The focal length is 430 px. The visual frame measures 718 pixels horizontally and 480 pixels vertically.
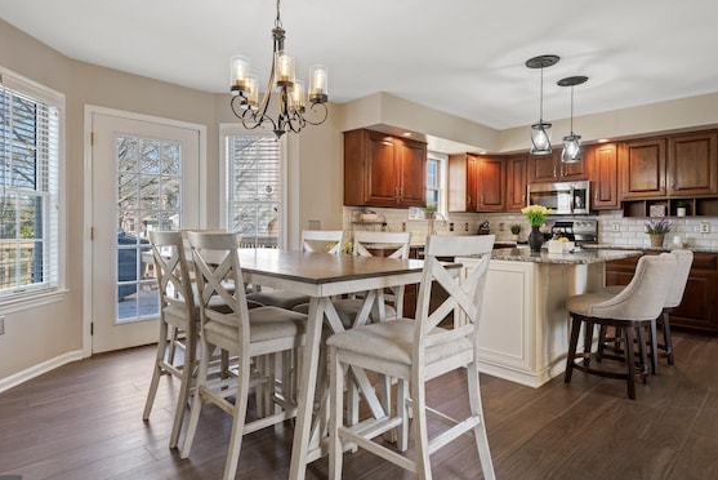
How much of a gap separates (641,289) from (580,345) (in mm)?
1052

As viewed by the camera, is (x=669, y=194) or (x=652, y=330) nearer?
(x=652, y=330)

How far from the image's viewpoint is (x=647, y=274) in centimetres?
275

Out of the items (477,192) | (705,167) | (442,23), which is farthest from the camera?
(477,192)

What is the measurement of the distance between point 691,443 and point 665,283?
3.34ft

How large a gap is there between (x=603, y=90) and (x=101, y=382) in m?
5.07

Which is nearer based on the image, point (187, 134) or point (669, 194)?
point (187, 134)

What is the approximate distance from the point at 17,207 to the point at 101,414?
63.9 inches

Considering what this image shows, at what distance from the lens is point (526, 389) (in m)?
2.98

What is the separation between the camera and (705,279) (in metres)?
4.50

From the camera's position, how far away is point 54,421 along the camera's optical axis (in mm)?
2373

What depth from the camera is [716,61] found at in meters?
3.52

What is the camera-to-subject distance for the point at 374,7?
2627mm

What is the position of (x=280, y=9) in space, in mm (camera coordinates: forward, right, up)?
(2636, -499, 1454)

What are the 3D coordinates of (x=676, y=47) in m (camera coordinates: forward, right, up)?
(3.24, 2.37, 1.45)

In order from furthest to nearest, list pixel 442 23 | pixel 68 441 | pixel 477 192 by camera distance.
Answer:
pixel 477 192 > pixel 442 23 > pixel 68 441

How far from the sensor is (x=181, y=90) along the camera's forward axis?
13.2ft

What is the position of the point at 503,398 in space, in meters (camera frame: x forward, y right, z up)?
(2.81, 0.93, -1.02)

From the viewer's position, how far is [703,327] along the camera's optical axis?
4.50 metres

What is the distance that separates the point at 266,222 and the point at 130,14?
217cm

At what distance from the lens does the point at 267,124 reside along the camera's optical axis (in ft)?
14.0

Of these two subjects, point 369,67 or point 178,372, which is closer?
point 178,372

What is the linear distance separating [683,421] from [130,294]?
13.6 ft
